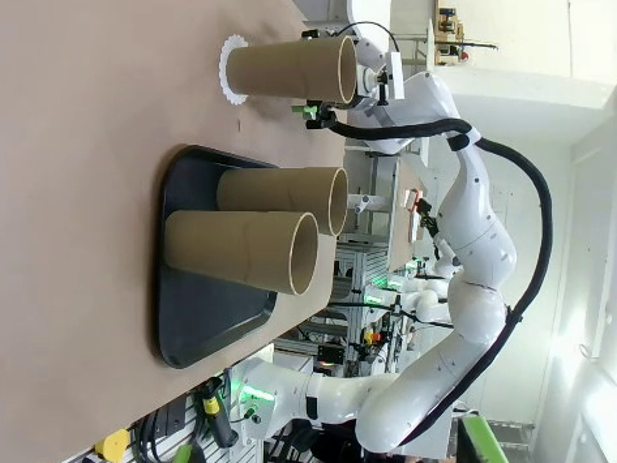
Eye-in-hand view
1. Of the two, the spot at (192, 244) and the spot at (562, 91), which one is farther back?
the spot at (562, 91)
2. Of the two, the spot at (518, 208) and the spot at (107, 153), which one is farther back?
the spot at (518, 208)
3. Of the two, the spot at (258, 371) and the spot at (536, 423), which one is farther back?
the spot at (536, 423)
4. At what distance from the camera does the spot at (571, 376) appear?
3.60 meters
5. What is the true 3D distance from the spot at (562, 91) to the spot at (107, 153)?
4.26 meters
